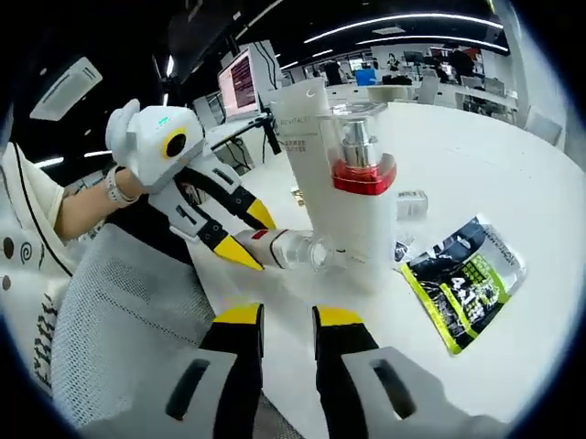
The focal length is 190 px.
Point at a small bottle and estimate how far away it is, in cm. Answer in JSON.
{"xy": [281, 249], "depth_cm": 14.6}
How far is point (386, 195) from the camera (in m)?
0.108
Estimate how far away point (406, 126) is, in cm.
48.9
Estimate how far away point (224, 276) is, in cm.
26.1
